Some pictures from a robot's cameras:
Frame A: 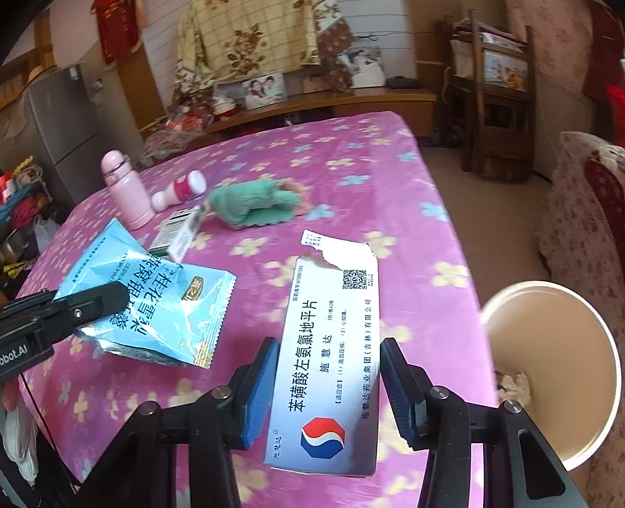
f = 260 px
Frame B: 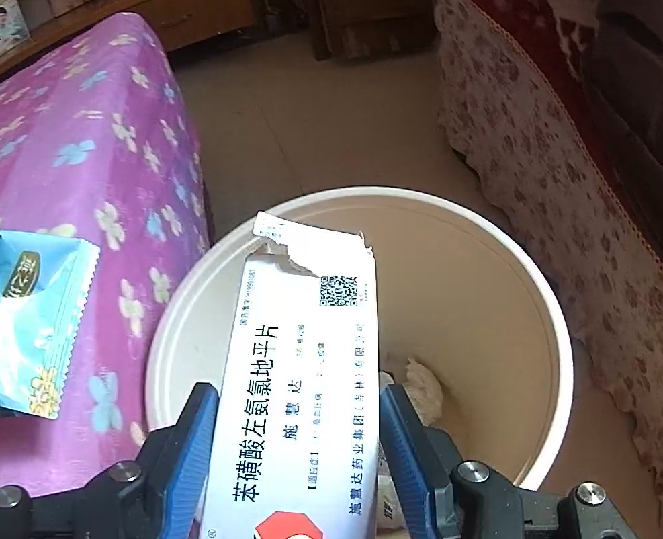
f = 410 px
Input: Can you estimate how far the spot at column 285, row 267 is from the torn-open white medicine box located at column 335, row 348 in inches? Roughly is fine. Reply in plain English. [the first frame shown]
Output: Approximately 6 inches.
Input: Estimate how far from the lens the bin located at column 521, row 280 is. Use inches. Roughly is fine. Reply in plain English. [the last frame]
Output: It's about 10 inches away.
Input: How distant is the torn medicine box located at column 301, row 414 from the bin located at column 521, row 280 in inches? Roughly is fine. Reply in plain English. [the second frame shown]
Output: 8 inches
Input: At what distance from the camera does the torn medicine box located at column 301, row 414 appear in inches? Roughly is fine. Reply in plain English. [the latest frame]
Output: It's about 4 inches away.
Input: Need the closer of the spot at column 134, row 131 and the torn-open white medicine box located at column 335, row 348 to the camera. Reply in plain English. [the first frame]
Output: The torn-open white medicine box located at column 335, row 348 is the nearer one.
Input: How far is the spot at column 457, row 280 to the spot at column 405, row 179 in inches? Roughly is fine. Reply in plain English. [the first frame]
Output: It comes to 8 inches.
